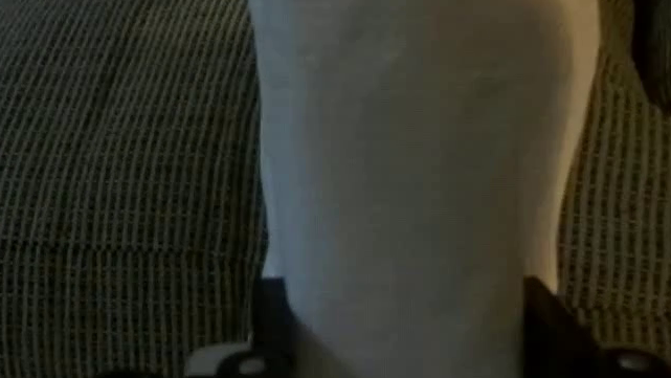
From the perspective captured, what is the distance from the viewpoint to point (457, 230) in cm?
15.3

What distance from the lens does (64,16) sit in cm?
42.0

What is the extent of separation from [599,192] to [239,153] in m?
0.151

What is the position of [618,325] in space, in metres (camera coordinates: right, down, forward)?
(0.107, 0.052, 0.301)

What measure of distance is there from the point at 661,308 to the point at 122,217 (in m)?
0.222

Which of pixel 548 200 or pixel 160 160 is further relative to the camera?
pixel 160 160

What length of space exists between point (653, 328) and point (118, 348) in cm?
22.0

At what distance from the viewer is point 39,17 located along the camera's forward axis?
423 millimetres

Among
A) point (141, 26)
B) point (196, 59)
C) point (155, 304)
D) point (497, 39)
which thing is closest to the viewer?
point (497, 39)

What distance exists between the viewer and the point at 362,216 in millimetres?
152

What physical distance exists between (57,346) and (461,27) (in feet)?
0.854

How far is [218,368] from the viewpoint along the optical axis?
12.3 cm

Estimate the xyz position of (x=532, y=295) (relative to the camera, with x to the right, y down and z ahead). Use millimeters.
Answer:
(39, 22, 158)

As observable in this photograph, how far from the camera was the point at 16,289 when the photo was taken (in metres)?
0.334

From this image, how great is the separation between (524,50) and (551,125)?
0.053 ft

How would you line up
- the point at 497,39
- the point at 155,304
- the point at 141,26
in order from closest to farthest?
the point at 497,39
the point at 155,304
the point at 141,26

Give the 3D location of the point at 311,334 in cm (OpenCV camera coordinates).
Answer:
(-0.5, 3.0, 15.6)

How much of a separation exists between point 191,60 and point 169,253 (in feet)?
0.349

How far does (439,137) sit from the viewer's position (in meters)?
0.151

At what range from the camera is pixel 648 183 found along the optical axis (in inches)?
12.54

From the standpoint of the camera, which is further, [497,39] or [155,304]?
[155,304]

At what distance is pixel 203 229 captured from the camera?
33.2 centimetres

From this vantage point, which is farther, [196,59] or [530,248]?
[196,59]
